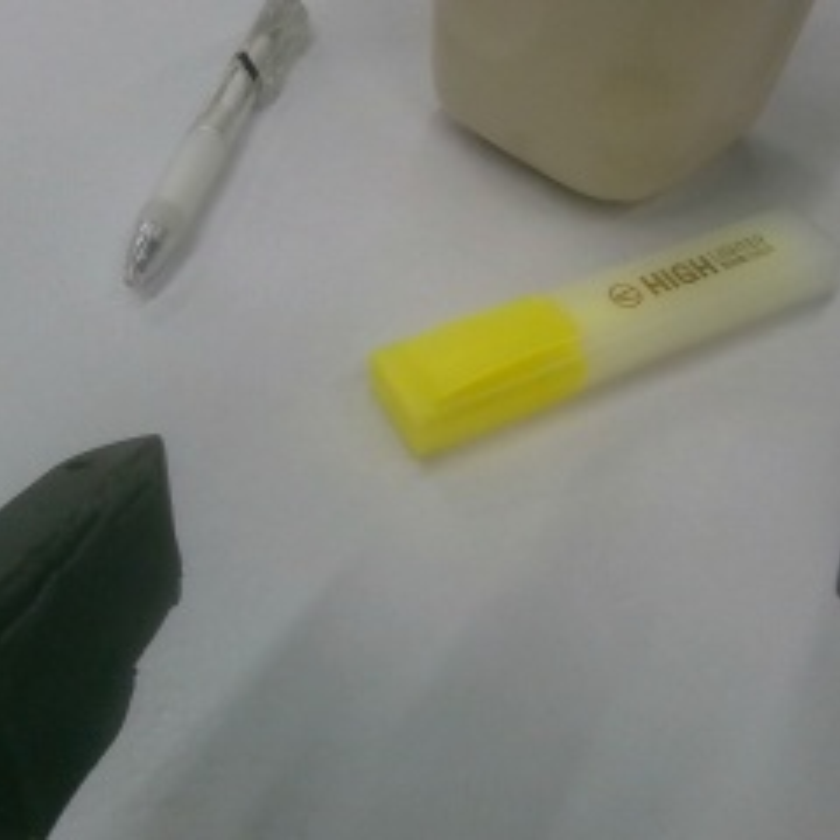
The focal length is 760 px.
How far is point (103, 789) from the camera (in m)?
0.12
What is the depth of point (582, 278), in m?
0.17
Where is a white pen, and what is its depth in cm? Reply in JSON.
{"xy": [278, 40], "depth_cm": 24.1}
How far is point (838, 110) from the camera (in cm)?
24.9
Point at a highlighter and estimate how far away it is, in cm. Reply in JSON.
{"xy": [467, 376], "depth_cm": 15.1}
